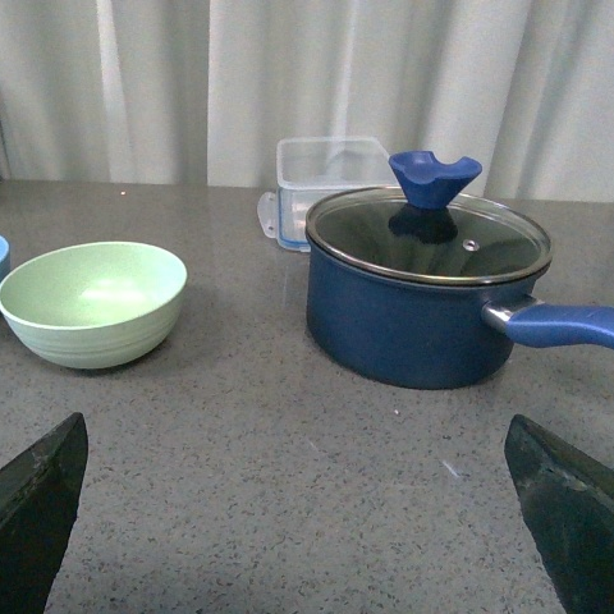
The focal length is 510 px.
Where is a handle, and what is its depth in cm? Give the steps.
Position in the image: (430, 182)
Edge pixels: (398, 180), (472, 180)
Apparent size = 472 − 398 = 74 px
Actual size ≈ 4.6 cm
Distance from the camera = focal length × actual size ÷ apparent size = 510 × 4.6 ÷ 74 = 31.7 cm
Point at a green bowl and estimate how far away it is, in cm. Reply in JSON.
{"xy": [92, 306], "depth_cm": 41.8}
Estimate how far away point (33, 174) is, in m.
0.772
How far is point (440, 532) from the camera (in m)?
0.250
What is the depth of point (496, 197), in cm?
72.2
